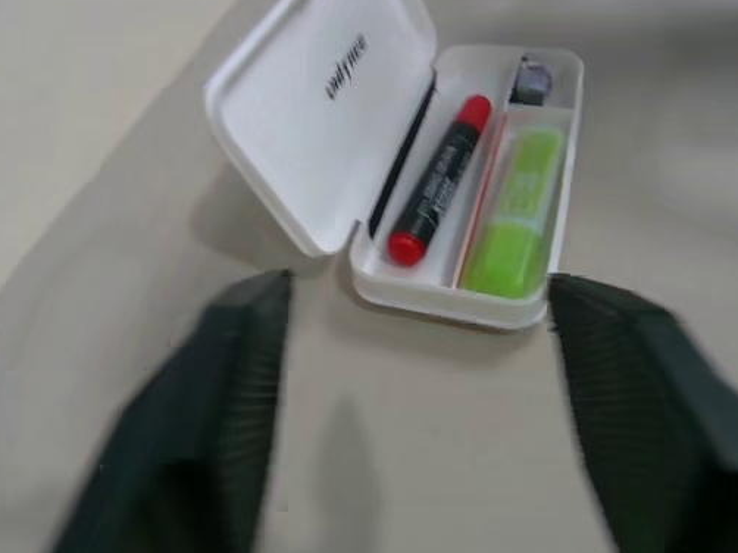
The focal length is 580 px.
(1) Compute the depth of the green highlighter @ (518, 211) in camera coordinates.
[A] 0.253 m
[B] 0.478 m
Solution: [A] 0.253 m
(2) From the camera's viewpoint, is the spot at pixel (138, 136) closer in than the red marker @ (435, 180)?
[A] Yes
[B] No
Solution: [B] No
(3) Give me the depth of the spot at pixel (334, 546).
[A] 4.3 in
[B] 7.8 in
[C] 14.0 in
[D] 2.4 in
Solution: [B] 7.8 in
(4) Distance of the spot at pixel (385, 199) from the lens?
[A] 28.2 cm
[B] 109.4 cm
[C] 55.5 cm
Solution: [A] 28.2 cm
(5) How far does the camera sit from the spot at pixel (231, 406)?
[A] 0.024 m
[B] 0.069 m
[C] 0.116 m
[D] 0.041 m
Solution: [B] 0.069 m
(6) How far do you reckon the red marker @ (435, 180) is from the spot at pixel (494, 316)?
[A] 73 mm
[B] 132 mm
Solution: [A] 73 mm
